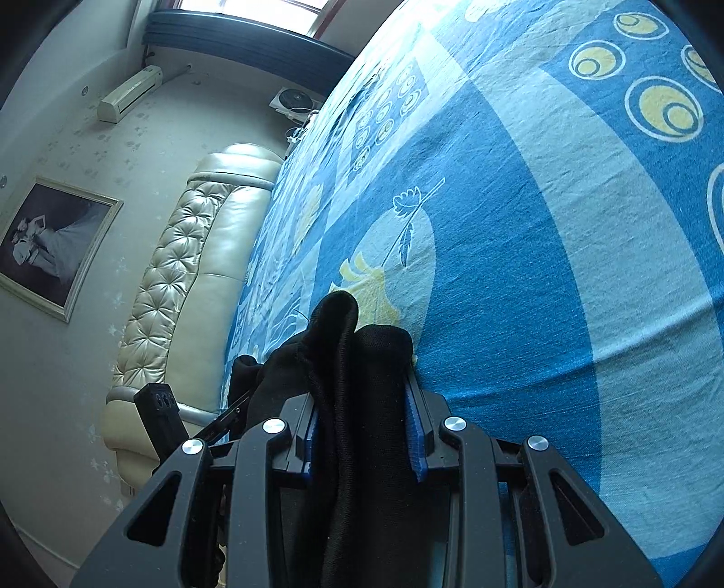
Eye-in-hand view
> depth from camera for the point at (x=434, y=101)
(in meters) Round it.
0.17 m
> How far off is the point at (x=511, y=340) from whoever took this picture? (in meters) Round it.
0.08 m
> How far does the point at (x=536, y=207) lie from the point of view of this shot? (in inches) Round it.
3 in
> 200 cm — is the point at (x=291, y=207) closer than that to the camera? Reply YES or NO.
YES
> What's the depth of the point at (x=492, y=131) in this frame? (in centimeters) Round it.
11 cm
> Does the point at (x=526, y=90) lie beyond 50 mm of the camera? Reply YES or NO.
YES
